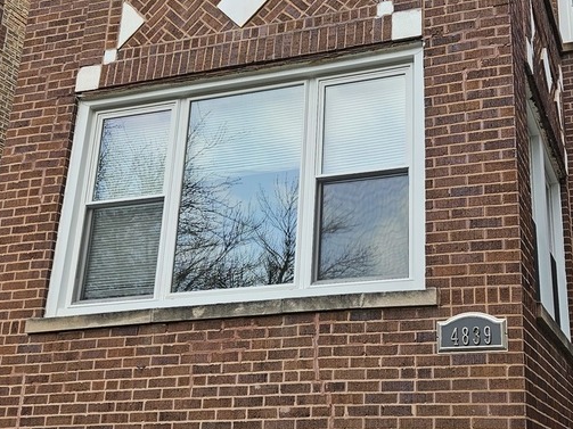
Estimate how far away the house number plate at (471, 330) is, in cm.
462.0
